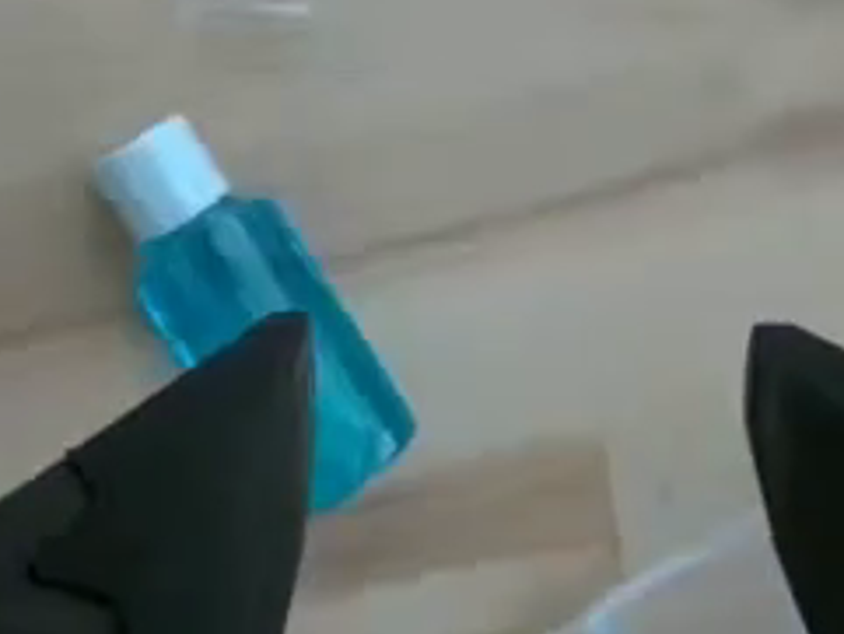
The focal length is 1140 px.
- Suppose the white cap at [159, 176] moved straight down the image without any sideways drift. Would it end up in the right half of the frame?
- No
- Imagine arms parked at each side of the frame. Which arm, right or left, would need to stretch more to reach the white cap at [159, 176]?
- Right
